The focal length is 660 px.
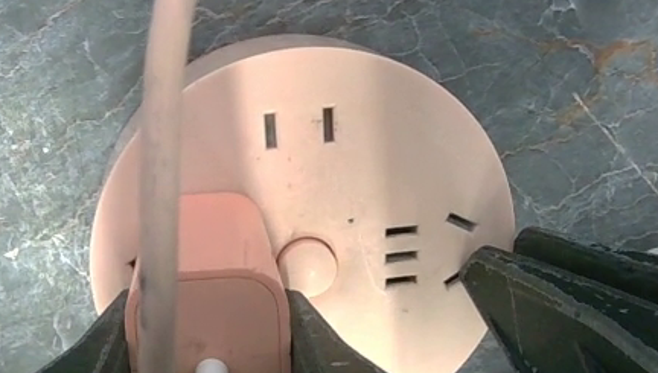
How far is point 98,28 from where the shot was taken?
6.14 inches

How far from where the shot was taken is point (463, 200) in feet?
0.516

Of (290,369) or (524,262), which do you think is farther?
(524,262)

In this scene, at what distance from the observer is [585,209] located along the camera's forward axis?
20.0 centimetres

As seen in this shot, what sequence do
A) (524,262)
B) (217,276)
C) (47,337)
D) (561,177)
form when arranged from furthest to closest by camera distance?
(561,177), (47,337), (524,262), (217,276)

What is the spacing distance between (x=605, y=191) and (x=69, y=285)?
0.501ft

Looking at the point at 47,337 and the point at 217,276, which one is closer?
the point at 217,276

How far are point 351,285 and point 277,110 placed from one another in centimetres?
4.5

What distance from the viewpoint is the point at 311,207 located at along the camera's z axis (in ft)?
0.490

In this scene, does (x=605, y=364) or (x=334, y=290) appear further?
(x=334, y=290)

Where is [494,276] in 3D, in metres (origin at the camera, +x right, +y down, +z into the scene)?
(0.034, 0.019, 0.147)

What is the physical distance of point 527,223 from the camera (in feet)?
0.648

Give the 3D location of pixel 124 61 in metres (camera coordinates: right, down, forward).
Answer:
(-0.051, -0.031, 0.160)

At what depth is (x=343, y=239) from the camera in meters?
0.153

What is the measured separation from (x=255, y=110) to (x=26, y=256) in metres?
0.079

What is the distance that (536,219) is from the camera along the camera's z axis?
7.80 inches

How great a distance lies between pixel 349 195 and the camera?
151 mm

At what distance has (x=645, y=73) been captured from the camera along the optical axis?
192 mm

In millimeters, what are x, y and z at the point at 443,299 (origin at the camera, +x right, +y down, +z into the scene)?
(27, 27, 163)

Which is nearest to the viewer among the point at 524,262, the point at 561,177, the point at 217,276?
the point at 217,276

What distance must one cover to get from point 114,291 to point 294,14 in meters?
0.081

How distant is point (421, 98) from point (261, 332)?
6.7 cm
